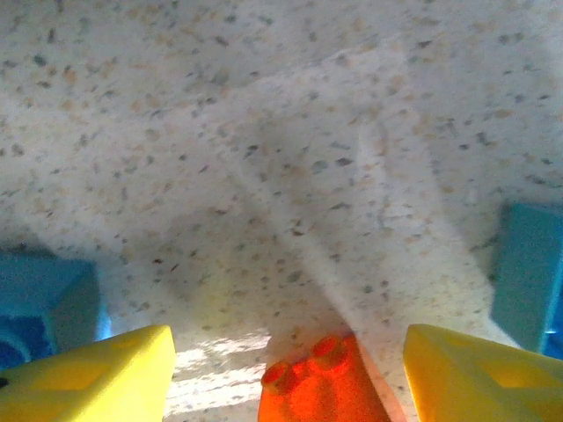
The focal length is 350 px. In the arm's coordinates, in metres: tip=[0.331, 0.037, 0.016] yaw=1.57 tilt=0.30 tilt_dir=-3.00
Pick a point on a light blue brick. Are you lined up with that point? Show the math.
Light blue brick: pixel (44, 302)
Going straight down, the gripper lands at: (288, 330)
Gap right in the picture ≈ -0.052 m
Gap up in the picture ≈ 0.019 m
Picture right, in the arm's axes = (cos(yaw), sin(yaw)) = (cos(1.57), sin(1.57)) = (0.001, 1.000)
Picture up, in the arm's axes = (-sin(yaw), cos(yaw)) = (-1.000, 0.001)
Move = gap right · picture right + gap up · picture up = -0.052 · (0.001, 1.000) + 0.019 · (-1.000, 0.001) = (-0.019, -0.052) m
Goal = tip + move = (0.331, 0.037) + (-0.019, -0.052) = (0.312, -0.015) m
Length of the move = √((-0.019)² + (-0.052)²) = 0.055 m
Lined up (within 0.02 m)? 0.055 ≥ 0.02, so no
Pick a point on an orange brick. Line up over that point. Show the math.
Orange brick: pixel (322, 384)
Going straight down, the gripper lands at: (288, 330)
Gap right in the picture ≈ 0.009 m
Gap up in the picture ≈ -0.008 m
Picture right, in the arm's axes = (cos(yaw), sin(yaw)) = (cos(1.57), sin(1.57)) = (0.001, 1.000)
Picture up, in the arm's axes = (-sin(yaw), cos(yaw)) = (-1.000, 0.001)
Move = gap right · picture right + gap up · picture up = 0.009 · (0.001, 1.000) + (-0.008) · (-1.000, 0.001) = (0.008, 0.009) m
Goal = tip + move = (0.331, 0.037) + (0.008, 0.009) = (0.339, 0.046) m
Length of the move = √(0.008² + 0.009²) = 0.012 m
Lined up to begin with (within 0.02 m)? 0.012 < 0.02, so yes
